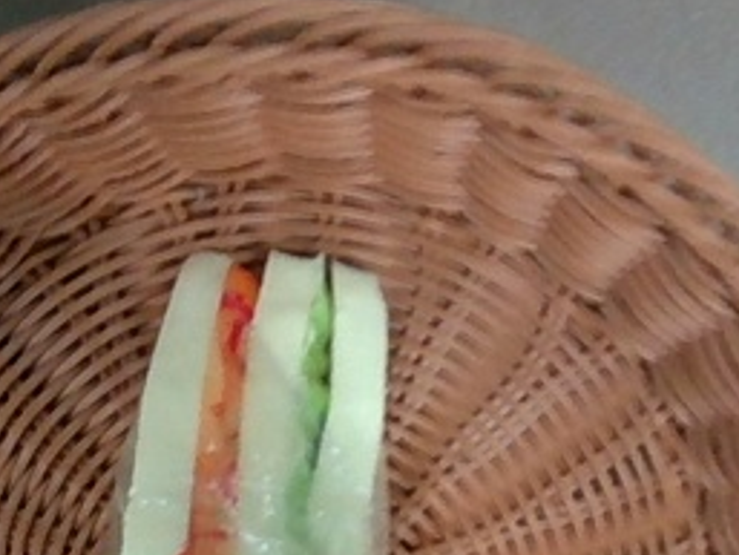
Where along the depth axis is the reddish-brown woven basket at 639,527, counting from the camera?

27.1 cm

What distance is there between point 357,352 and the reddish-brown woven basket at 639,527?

8.7 cm

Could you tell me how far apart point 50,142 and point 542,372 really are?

12.4 cm

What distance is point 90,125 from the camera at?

23.9 cm

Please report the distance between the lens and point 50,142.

24.0 cm

